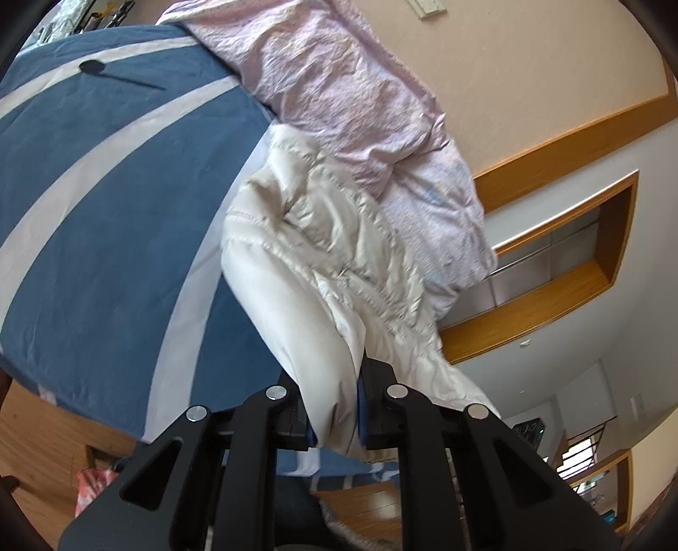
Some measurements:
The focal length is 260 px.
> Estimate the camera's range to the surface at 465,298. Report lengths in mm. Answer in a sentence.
The surface at 465,298 sits 1664 mm from the camera.
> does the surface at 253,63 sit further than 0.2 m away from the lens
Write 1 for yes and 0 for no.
1
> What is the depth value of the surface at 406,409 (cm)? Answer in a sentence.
The distance between the lens and the surface at 406,409 is 7.0 cm.
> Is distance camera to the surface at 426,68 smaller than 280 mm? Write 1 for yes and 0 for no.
0
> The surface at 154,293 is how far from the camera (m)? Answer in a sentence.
In this image, the depth of the surface at 154,293 is roughly 0.145 m.
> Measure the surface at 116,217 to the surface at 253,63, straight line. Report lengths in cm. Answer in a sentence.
The 3D distance between the surface at 116,217 and the surface at 253,63 comes to 40.4 cm.
